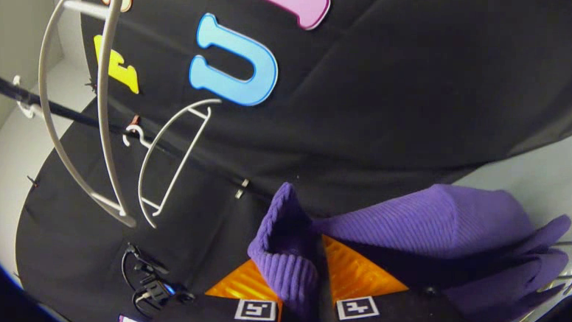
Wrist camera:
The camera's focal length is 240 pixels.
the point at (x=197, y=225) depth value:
45 inches
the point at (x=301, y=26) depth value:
17 inches
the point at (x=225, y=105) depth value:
30 inches
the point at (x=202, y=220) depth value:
45 inches
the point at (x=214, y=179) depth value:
44 inches
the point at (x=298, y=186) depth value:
42 inches
